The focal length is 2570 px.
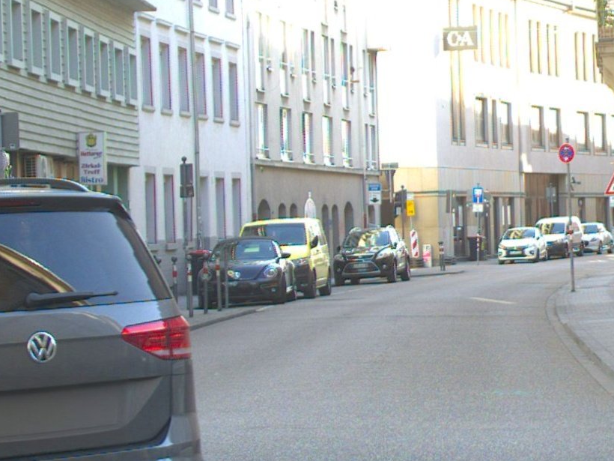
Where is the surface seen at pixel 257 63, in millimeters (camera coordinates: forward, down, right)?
(70446, -4542, -1366)

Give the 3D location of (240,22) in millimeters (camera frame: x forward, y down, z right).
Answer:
(67793, -5434, -1744)

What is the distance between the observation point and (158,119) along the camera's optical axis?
5598 centimetres

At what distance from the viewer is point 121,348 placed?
9.99m

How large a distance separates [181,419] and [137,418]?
255 millimetres

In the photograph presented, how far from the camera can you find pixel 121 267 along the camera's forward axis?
9994 mm

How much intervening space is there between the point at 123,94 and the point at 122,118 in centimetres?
57

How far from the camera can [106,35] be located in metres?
49.4

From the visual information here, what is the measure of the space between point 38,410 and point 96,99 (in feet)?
127

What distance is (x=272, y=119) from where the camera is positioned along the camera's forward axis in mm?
71587

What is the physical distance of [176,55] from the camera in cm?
5986

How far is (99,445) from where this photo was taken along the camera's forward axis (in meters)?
9.82

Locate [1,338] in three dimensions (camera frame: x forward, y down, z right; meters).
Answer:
(9.67, 0.40, -1.14)

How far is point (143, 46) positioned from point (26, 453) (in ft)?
146

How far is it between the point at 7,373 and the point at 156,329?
64 cm

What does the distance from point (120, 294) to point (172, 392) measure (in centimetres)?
43

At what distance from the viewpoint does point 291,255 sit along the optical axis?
54734 millimetres

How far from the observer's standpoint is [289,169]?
7397cm
